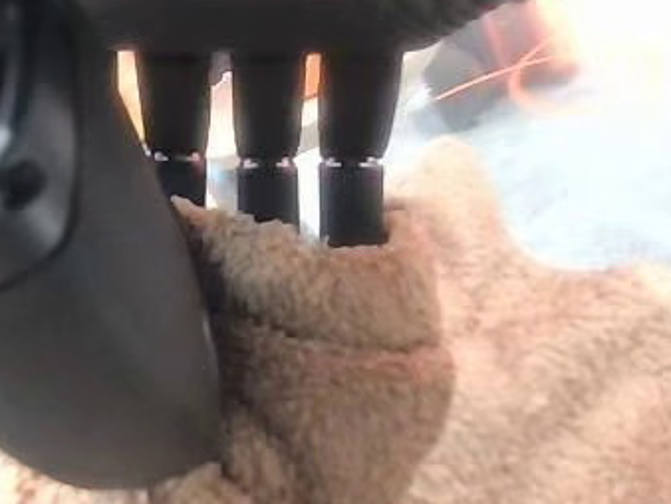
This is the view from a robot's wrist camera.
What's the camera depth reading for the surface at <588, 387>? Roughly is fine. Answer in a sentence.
It's roughly 97 millimetres from the lens.

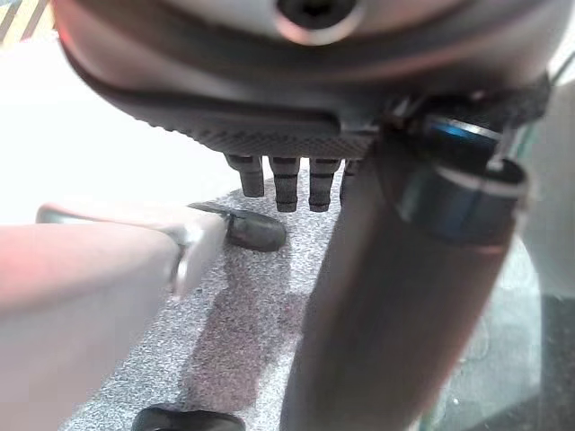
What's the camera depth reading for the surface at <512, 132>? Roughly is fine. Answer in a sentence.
It's roughly 54 millimetres from the lens.

